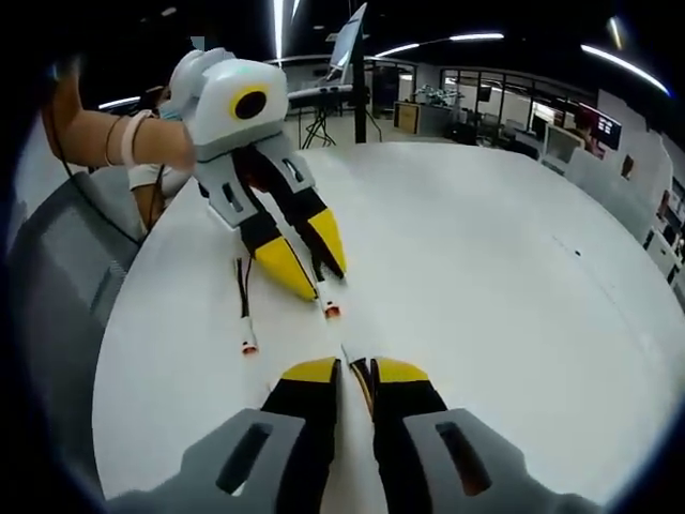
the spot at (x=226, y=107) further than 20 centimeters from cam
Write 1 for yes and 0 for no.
0
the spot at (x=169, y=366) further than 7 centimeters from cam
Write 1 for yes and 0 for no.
1
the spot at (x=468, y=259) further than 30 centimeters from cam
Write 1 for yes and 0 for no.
0
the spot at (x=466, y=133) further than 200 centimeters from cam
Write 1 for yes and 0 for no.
1
